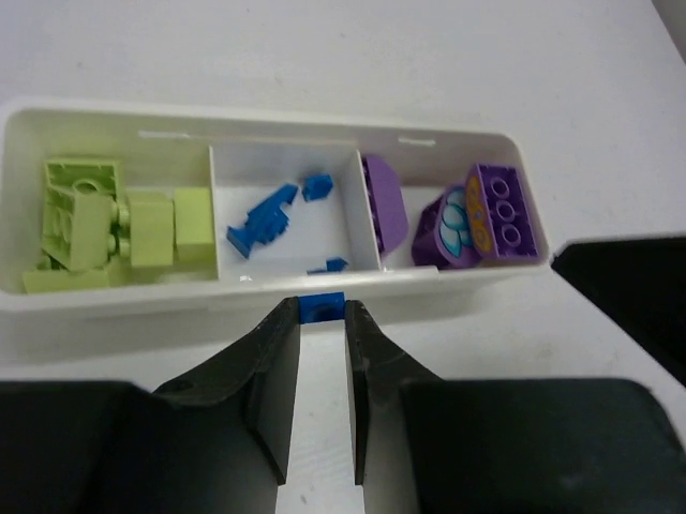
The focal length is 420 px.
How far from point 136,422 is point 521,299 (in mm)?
313

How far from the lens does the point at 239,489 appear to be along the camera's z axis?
65 millimetres

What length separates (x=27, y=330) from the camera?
0.210m

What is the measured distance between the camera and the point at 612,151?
1.314 ft

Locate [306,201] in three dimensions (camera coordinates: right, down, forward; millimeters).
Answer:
(-26, -40, 275)

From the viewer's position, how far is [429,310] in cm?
28.4

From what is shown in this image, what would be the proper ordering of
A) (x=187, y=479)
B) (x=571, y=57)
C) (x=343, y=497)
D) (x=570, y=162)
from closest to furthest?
(x=187, y=479), (x=343, y=497), (x=570, y=162), (x=571, y=57)

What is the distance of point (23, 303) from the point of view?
0.521 feet

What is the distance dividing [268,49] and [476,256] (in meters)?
0.215

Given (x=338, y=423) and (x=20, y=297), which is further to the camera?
(x=338, y=423)

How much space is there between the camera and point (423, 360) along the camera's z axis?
10.66 inches

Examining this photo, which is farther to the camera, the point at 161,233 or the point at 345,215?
the point at 345,215

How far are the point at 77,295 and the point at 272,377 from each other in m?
0.125

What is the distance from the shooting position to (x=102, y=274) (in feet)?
0.587

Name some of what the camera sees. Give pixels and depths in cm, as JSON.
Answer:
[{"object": "tray", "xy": [129, 305], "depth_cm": 17.6}, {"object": "blue brick", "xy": [322, 306], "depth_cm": 15.3}, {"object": "table", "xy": [322, 48], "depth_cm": 32.8}]

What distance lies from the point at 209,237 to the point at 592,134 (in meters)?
0.375

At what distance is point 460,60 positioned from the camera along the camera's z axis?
37.4cm

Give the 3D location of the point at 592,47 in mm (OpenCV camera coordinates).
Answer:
(266, -232, 447)
